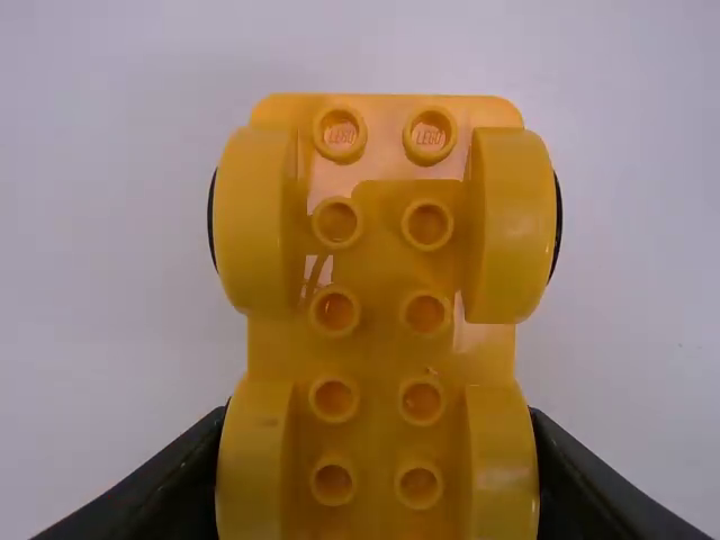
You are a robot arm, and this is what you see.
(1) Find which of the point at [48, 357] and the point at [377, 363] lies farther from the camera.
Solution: That would be the point at [48, 357].
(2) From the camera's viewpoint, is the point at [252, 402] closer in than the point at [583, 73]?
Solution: Yes
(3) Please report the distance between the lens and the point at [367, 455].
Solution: The point at [367, 455] sits about 8 centimeters away.
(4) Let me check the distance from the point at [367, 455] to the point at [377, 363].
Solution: Somewhere around 2 centimeters.
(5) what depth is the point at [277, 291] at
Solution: The camera is 8 centimeters from the point at [277, 291].
